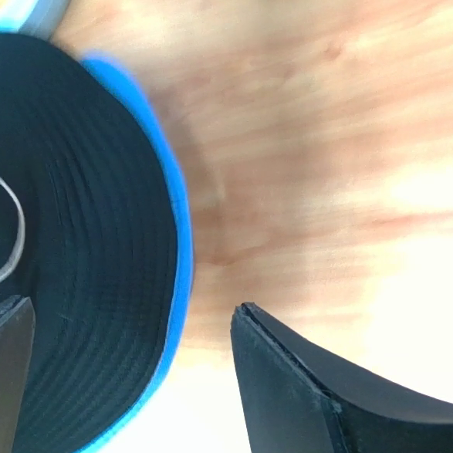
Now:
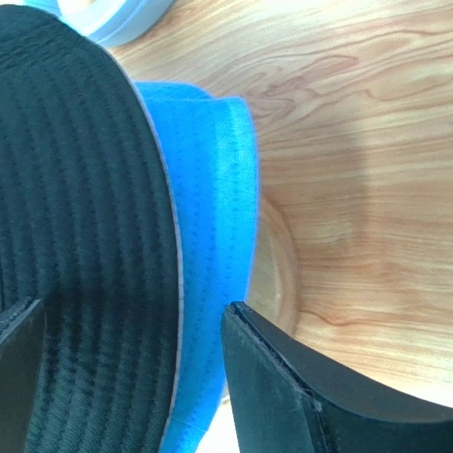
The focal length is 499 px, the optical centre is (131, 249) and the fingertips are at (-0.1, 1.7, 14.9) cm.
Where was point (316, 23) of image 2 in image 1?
[177, 56]
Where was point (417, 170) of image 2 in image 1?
[263, 148]
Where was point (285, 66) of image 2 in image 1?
[160, 85]
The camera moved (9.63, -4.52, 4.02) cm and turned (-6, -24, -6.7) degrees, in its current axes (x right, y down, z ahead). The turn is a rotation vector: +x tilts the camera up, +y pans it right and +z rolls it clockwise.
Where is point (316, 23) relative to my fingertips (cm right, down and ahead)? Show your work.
Match in image 1: (177, 56)
Lens distortion: small
Without the rotation = (177, 56) rotated by (6, 24, 6.7) degrees = (452, -22)
Shift in x = 452 − 316 = 136 px
Pixels from centre = 452 − 131 = 321 px
Depth = (focal length × move right − pixels from centre × move ahead) / shift = (499 × 9.63 − 321 × 4.02) / 136 = (4805.37 − 1290.42) / 136 = 3514.95 / 136 = 25.8 cm
Right of the camera ≈ 9.7 cm
Down from the camera ≈ -11.9 cm
From the fingertips = (right, down, depth) − fingertips = (9.7, -11.9, 25.8) − (-0.1, 1.7, 14.9) = (9.8, -13.6, 10.9) cm
Between the fingers? no
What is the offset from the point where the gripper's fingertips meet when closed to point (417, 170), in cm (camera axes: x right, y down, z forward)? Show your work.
Match in image 1: (263, 148)
Lens distortion: small
Without the rotation = (263, 148) rotated by (6, 24, 6.7) degrees = (561, 94)
Shift in x = 561 − 417 = 144 px
Pixels from centre = 561 − 131 = 430 px
Depth = (focal length × move right − pixels from centre × move ahead) / shift = (499 × 9.63 − 430 × 4.02) / 144 = (4805.37 − 1728.6) / 144 = 3076.77 / 144 = 21.4 cm
Right of the camera ≈ 12.4 cm
Down from the camera ≈ -3.5 cm
From the fingertips = (right, down, depth) − fingertips = (12.4, -3.5, 21.4) − (-0.1, 1.7, 14.9) = (12.5, -5.2, 6.5) cm
Between the fingers? no
